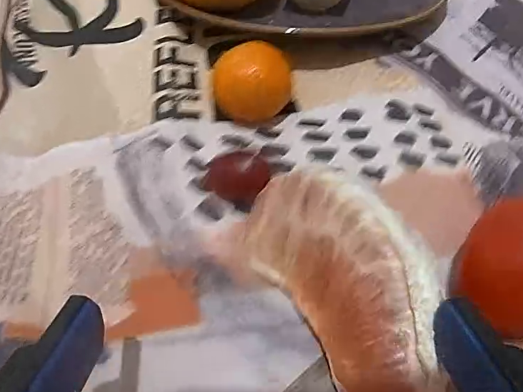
**What's farther from the viewpoint: the peeled citrus segment at (321, 236) or the small orange at (253, 72)?**
small orange

**Teleop here, how wide is the small orange at (253, 72) so I can set the jaws? In inches, please. Leave out the unit.**
1.4

